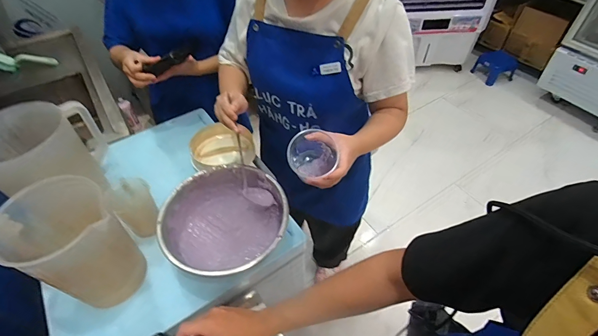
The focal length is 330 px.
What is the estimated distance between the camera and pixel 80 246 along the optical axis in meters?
0.514

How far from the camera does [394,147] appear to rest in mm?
2136

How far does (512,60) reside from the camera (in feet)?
7.517

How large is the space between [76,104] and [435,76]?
2.235 m

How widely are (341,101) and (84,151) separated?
1.912 feet

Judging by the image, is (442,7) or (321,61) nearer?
(321,61)

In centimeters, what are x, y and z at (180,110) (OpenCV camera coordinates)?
(-41.1, -19.9, 112.8)

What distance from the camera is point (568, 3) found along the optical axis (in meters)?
1.928

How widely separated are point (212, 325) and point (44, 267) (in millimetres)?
271

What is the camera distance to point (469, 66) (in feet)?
7.686

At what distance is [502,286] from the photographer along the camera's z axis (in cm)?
29.2

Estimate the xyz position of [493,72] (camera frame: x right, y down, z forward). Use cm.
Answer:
(139.5, -68.6, 233.3)

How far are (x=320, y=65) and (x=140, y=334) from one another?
64.1 cm

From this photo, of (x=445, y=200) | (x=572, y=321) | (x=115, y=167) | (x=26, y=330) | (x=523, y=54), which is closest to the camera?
(x=572, y=321)

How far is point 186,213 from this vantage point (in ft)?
2.477

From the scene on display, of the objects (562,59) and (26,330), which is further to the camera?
(562,59)

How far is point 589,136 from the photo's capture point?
76.40 inches

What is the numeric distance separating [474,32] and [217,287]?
2.325 meters

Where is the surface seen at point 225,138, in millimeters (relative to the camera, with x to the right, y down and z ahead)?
(-209, -84, 927)

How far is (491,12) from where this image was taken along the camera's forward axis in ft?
7.380

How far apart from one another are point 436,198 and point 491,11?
4.817 ft

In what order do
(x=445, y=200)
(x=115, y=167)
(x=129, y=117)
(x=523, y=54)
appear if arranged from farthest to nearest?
(x=523, y=54) → (x=129, y=117) → (x=445, y=200) → (x=115, y=167)

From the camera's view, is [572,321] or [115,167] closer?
[572,321]
